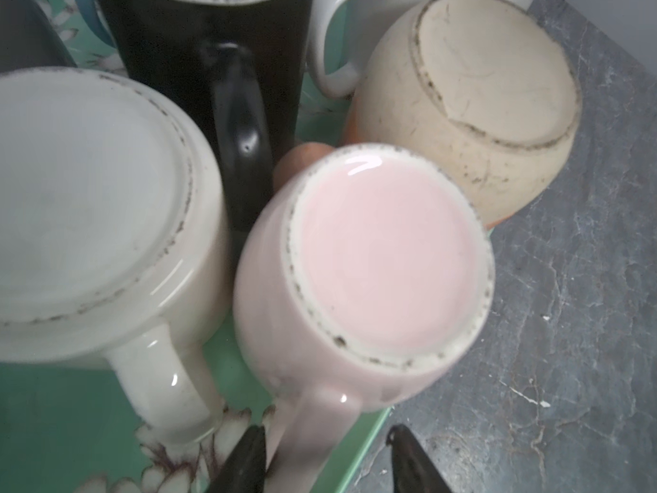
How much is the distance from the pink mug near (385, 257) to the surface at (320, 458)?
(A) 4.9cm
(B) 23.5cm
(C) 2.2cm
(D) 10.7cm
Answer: A
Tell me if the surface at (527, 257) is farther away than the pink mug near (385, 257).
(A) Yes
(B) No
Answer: A
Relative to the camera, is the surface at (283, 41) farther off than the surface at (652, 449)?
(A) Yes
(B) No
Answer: B
